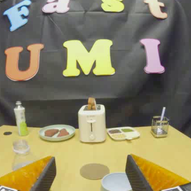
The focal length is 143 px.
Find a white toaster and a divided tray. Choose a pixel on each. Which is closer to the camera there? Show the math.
White toaster: at (91, 123), depth ≈ 63.1 cm
Divided tray: at (123, 133), depth ≈ 70.6 cm
Compare the depths: 63.1 < 70.6
Closer to the camera: white toaster
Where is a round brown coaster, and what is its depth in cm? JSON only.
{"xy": [94, 171], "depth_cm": 39.6}
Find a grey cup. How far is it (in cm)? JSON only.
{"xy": [115, 189], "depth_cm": 21.4}
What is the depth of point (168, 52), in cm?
93.0
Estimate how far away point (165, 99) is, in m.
0.958
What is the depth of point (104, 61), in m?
0.930
